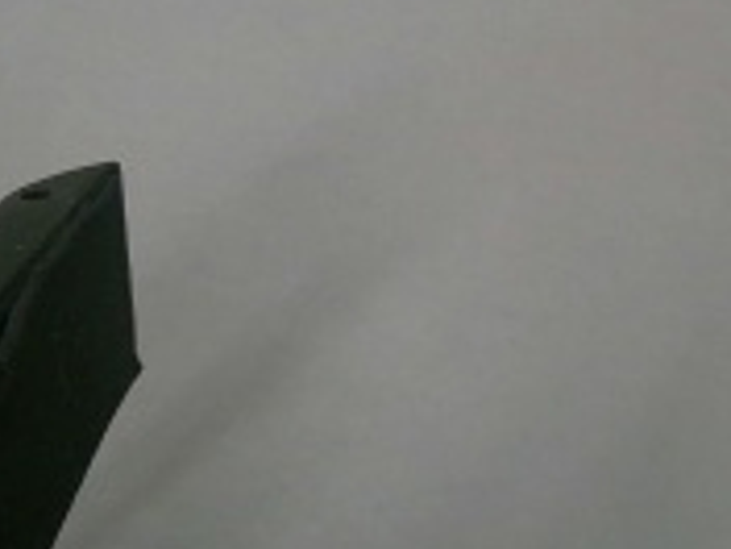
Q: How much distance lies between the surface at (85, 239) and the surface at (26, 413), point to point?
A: 0.019 m
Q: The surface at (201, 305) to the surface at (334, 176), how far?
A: 0.037 m
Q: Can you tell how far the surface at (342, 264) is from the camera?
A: 0.171 m
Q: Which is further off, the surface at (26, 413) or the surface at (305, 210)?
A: the surface at (305, 210)
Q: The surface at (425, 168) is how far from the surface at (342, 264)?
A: 0.028 m
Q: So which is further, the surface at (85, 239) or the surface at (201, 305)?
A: the surface at (201, 305)
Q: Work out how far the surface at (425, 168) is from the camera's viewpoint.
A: 0.183 m
